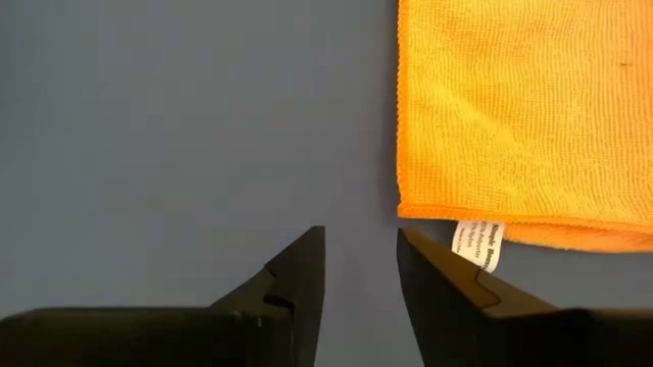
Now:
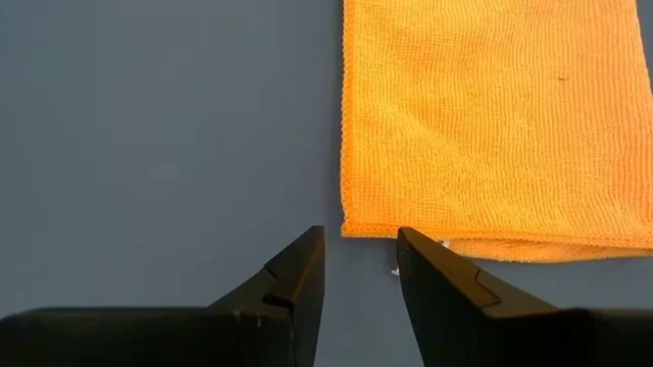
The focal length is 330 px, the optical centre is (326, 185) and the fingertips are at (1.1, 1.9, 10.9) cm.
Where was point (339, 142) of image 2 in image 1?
[394, 125]
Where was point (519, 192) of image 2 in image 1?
[576, 179]
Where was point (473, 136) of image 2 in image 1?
[529, 122]
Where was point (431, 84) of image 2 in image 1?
[485, 69]
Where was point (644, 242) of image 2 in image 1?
out of view
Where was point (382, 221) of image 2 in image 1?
[438, 203]
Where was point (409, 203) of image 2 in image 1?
[466, 185]
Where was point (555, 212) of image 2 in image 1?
[615, 200]
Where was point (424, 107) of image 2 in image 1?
[479, 92]
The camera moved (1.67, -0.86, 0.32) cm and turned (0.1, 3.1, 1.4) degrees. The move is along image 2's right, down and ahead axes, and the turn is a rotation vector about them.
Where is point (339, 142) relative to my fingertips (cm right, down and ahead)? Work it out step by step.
Match in image 1: (394, 125)
Lens distortion: small
Corrected for the turn = (394, 125) rotated by (-0.1, -3.1, -1.4) degrees = (374, 125)
Disparity in x = 374 - 339 = 35 px
Pixels from centre = 374 - 326 = 48 px
Depth = (focal length * move right - pixels from centre * move ahead) / disparity = (330 * 1.67 - 48 * 0.32) / 35 = (551.1 - 15.36) / 35 = 535.74 / 35 = 15.3 cm
Right of the camera = (x - centre x) * depth / focal length = (339 - 326) * 15.3 / 330 = 0.6 cm
Down from the camera = (y - centre y) * depth / focal length = (142 - 185) * 15.3 / 330 = -2.0 cm
From the fingertips = (right, down, depth) - fingertips = (0.6, -2.0, 15.3) - (1.1, 1.9, 10.9) = (-0.5, -3.9, 4.4) cm
If I closed now, would that point be between the fingertips? no
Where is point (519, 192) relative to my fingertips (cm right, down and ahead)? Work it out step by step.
Match in image 1: (576, 179)
Lens distortion: small
Corrected for the turn = (576, 179) rotated by (-0.1, -3.1, -1.4) degrees = (549, 174)
Disparity in x = 549 - 519 = 30 px
Pixels from centre = 549 - 326 = 223 px
Depth = (focal length * move right - pixels from centre * move ahead) / disparity = (330 * 1.67 - 223 * 0.32) / 30 = (551.1 - 71.36) / 30 = 479.74 / 30 = 16.0 cm
Right of the camera = (x - centre x) * depth / focal length = (519 - 326) * 16.0 / 330 = 9.4 cm
Down from the camera = (y - centre y) * depth / focal length = (192 - 185) * 16.0 / 330 = 0.3 cm
From the fingertips = (right, down, depth) - fingertips = (9.4, 0.3, 16.0) - (1.1, 1.9, 10.9) = (8.3, -1.6, 5.1) cm
If I closed now, would that point be between the fingertips? no
